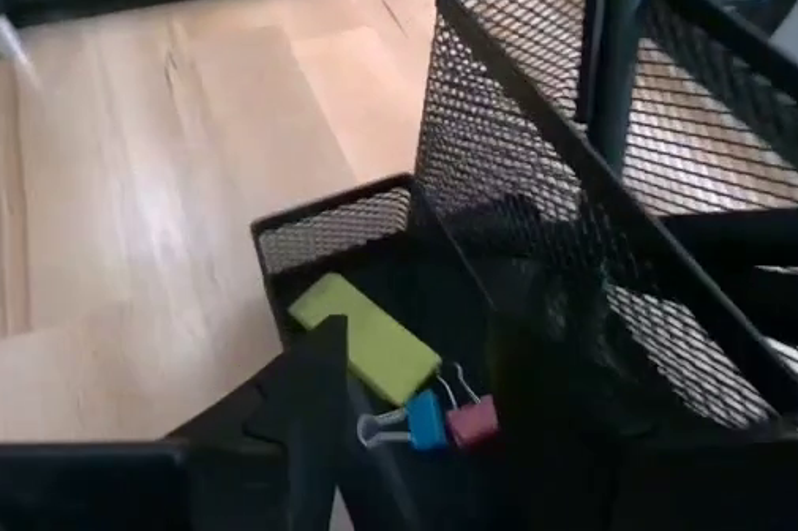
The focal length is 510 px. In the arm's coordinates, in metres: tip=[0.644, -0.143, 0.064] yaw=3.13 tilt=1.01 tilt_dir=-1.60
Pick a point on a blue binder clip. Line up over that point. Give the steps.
Blue binder clip: at (424, 414)
Going straight down, the gripper lands at: (408, 416)
Offset right in the image ≈ 0.005 m
Offset up in the image ≈ 0.000 m
Image right, in the arm's axes = (cos(yaw), sin(yaw)) = (cos(3.13), sin(3.13)) = (-1.000, 0.012)
Image up, in the arm's axes = (-sin(yaw), cos(yaw)) = (-0.012, -1.000)
Move = offset right × image right + offset up × image up = 0.005 × (-1.000, 0.012) + 0.000 × (-0.012, -1.000) = (-0.005, 0.000) m
Goal = tip + move = (0.644, -0.143) + (-0.005, 0.000) = (0.639, -0.143) m
Distance to move = √((-0.005)² + 0.000²) = 0.005 m
Lined up before moving (within 0.02 m)? 0.005 < 0.02, so yes
